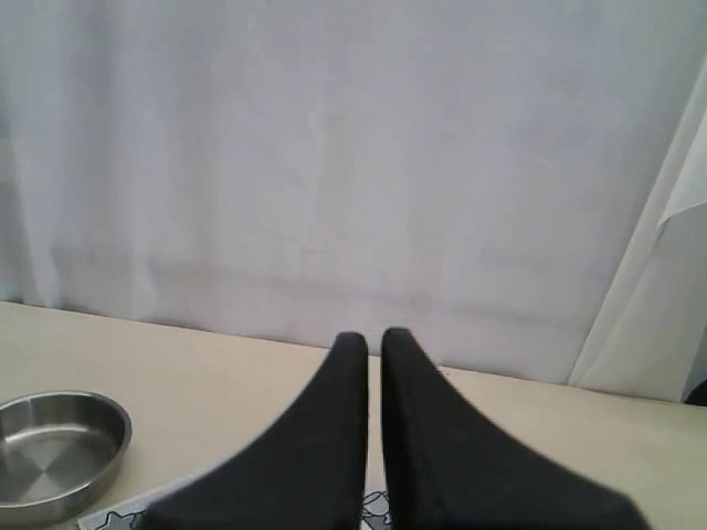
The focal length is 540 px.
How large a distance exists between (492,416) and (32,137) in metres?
0.80

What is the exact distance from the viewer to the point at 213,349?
2.871 ft

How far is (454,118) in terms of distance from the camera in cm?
77.4

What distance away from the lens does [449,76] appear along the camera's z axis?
29.67 inches

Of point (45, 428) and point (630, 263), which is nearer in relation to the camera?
point (45, 428)

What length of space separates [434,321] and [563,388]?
241mm

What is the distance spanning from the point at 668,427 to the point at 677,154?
415mm

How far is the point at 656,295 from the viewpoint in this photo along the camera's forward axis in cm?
83.1

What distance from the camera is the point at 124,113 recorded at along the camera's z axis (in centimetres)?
80.7

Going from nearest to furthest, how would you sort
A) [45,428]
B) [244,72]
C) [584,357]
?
[45,428], [244,72], [584,357]

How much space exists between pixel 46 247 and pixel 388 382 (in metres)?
0.95

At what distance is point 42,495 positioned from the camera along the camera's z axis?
1.870 feet

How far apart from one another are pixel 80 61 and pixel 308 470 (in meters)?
0.86

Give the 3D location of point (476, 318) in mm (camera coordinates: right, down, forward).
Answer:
(202, 123, 886)

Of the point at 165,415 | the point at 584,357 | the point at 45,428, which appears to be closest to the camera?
the point at 45,428

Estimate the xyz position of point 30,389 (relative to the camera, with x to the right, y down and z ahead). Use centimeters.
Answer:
(-42.6, 19.3, 72.7)

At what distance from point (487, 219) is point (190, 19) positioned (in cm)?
50.9

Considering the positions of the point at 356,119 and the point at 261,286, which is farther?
the point at 261,286

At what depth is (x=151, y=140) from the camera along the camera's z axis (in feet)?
2.69

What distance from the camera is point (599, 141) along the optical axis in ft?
2.51

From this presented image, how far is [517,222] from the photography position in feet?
2.69

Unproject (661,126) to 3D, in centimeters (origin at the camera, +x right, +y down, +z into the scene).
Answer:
(42.1, -15.9, 74.9)

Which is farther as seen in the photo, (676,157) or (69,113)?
(69,113)
